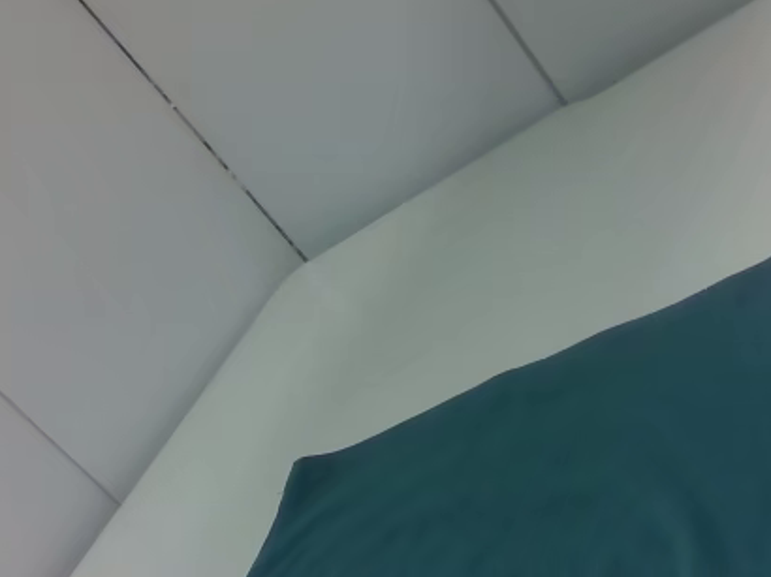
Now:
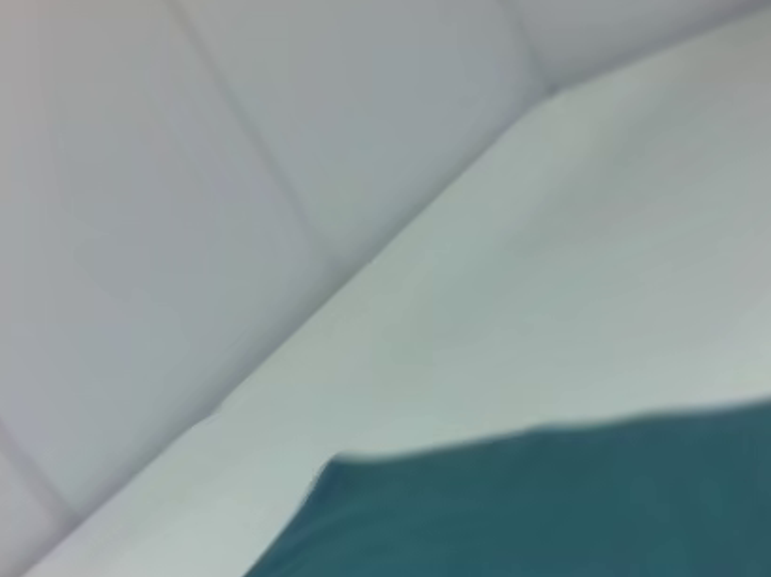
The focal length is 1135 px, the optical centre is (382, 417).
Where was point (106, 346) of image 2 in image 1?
out of view
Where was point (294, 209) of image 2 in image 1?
[44, 435]
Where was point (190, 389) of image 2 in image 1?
out of view
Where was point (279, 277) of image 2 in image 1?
[40, 516]
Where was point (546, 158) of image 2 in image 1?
[315, 328]
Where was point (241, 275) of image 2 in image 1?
out of view
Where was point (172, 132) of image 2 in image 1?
out of view
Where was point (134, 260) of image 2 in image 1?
out of view
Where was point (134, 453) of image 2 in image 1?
out of view
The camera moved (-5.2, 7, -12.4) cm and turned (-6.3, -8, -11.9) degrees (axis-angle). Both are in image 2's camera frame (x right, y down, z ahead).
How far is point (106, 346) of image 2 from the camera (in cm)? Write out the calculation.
In image 1: out of view, so can't triangulate
Estimated depth ≈ 103.9 cm
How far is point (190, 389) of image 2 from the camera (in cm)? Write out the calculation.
In image 1: out of view, so can't triangulate
Estimated depth ≈ 109.3 cm
